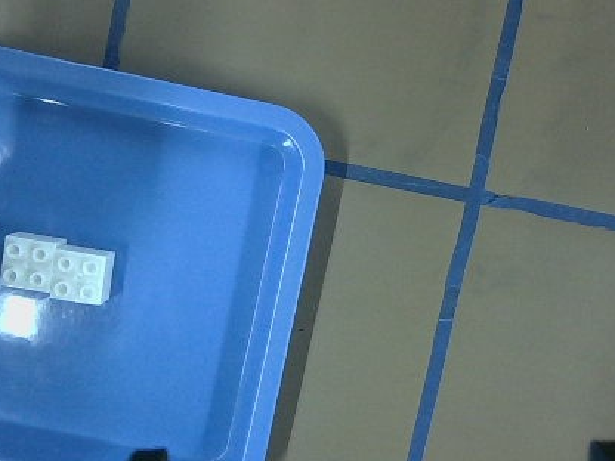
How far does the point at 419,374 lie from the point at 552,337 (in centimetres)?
9.3

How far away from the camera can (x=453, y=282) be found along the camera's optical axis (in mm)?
457

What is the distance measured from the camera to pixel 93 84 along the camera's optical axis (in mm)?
412

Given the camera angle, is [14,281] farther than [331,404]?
No

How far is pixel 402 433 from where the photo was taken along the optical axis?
471mm

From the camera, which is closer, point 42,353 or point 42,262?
point 42,262

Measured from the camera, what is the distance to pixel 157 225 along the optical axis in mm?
453

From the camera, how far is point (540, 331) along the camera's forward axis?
46.1 centimetres

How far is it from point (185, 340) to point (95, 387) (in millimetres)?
69

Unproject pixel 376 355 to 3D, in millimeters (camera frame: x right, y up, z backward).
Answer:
(46, -84, -464)

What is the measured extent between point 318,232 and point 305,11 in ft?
0.470

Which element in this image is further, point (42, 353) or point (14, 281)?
point (42, 353)

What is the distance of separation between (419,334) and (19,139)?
0.291m

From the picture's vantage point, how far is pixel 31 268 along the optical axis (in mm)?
437

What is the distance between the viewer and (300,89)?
1.451ft

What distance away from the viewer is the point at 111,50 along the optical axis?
0.442 meters

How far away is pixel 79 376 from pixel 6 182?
13.7cm

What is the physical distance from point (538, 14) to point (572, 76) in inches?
1.80

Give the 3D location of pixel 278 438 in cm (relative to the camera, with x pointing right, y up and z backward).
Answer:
(-1.9, -14.1, -47.2)

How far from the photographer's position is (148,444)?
0.473 metres

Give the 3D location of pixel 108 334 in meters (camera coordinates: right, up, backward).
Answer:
(-0.132, -0.069, -0.463)
